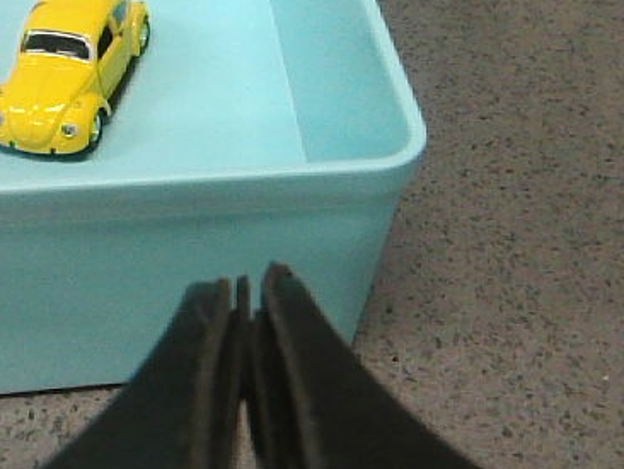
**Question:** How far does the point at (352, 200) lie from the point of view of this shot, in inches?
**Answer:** About 8.4 in.

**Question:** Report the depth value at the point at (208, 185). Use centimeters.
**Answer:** Its depth is about 19.9 cm.

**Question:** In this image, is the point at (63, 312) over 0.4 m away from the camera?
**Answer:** no

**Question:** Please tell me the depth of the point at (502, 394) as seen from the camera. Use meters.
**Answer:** That's 0.285 m.

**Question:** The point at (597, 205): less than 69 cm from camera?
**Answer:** yes

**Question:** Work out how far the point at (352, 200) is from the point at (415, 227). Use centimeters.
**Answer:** Close to 12.2 cm.

